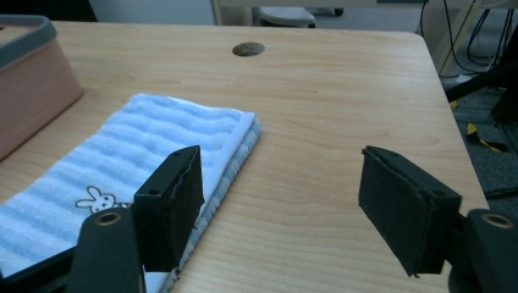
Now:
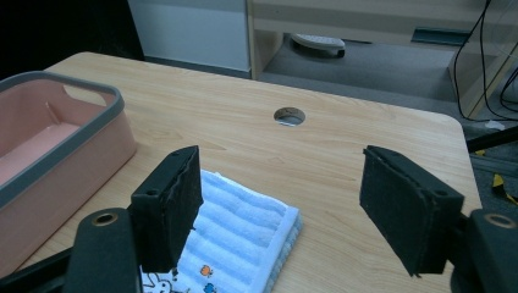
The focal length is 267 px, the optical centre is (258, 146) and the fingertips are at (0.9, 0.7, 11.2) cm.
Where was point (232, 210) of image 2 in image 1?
[184, 126]
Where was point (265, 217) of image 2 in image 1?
[219, 125]
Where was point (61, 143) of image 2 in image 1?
out of view
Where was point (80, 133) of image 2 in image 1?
out of view
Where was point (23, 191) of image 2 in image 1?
out of view
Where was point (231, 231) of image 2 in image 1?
[183, 143]
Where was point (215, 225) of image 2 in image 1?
[165, 140]
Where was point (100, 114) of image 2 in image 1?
[20, 36]
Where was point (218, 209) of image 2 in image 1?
[168, 125]
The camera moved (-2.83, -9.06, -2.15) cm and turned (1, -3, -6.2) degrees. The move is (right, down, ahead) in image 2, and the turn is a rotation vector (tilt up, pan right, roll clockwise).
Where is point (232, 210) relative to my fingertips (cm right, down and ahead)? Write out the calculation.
Same point in image 1: (184, 126)
Lens distortion: small
Corrected for the turn = (184, 126) rotated by (-1, 3, 6.2) degrees = (201, 124)
Parallax in y = 124 - 210 = -86 px
Pixels from centre = 124 - 146 = -22 px
Depth = (focal length * move down - pixels from centre * move ahead) / parallax = (267 * (-9.06) - (-22) * (-2.15)) / (-86) = (-2419.02 - 47.3) / (-86) = -2466.32 / (-86) = 28.7 cm
Right of the camera = (x - centre x) * depth / focal length = (232 - 258) * 28.7 / 267 = -2.8 cm
Down from the camera = (y - centre y) * depth / focal length = (210 - 146) * 28.7 / 267 = 6.9 cm
From the fingertips = (right, down, depth) - fingertips = (-2.8, 6.9, 28.7) - (0.9, 0.7, 11.2) = (-3.7, 6.2, 17.5) cm
Between the fingers? no
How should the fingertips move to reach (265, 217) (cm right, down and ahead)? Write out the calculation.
Same point in image 1: (219, 125)
Lens distortion: small
Corrected for the turn = (219, 125) rotated by (-1, 3, 6.2) degrees = (235, 126)
Parallax in y = 126 - 217 = -91 px
Pixels from centre = 126 - 146 = -20 px
Depth = (focal length * move down - pixels from centre * move ahead) / parallax = (267 * (-9.06) - (-20) * (-2.15)) / (-91) = (-2419.02 - 43) / (-91) = -2462.02 / (-91) = 27.1 cm
Right of the camera = (x - centre x) * depth / focal length = (265 - 258) * 27.1 / 267 = 0.7 cm
Down from the camera = (y - centre y) * depth / focal length = (217 - 146) * 27.1 / 267 = 7.2 cm
From the fingertips = (right, down, depth) - fingertips = (0.7, 7.2, 27.1) - (0.9, 0.7, 11.2) = (-0.2, 6.5, 15.9) cm
Between the fingers? no
